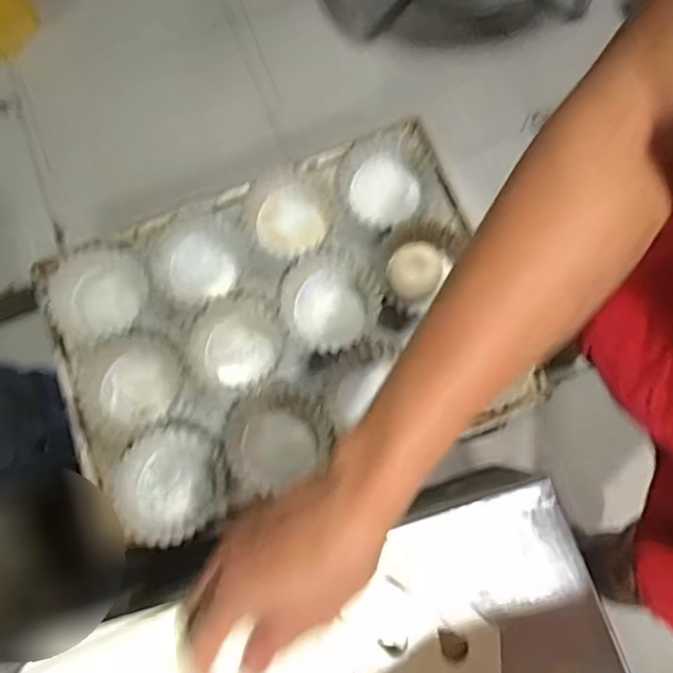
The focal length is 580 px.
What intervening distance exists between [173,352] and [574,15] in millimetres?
1464

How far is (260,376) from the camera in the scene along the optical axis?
23.06 inches

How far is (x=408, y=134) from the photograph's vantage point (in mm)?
621

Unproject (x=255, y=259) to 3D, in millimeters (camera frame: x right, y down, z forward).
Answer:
(-85, -81, 604)

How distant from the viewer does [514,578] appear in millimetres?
412

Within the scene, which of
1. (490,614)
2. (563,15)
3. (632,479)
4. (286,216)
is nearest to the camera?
(490,614)

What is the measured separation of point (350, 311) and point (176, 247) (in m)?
0.19

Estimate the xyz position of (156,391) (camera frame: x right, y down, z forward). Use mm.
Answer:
(-180, 55, 578)

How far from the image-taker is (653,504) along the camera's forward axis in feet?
2.11

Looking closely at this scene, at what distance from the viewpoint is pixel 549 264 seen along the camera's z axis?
0.30 meters

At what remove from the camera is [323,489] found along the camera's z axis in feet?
1.12

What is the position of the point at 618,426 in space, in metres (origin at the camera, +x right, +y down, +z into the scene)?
(0.588, 0.187, 1.194)

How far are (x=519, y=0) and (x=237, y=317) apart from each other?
4.004 ft

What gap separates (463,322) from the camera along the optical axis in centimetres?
31.5

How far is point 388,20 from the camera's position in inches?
59.52

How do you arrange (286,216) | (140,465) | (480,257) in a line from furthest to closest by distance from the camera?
(286,216) > (140,465) > (480,257)

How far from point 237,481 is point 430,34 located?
1.41 m

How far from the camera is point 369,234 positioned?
0.60 m

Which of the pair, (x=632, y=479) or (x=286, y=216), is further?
(x=632, y=479)

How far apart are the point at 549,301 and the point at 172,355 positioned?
1.325 feet

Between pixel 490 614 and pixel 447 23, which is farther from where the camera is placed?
pixel 447 23

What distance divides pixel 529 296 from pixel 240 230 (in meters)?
0.37

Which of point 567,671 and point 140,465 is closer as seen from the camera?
point 567,671
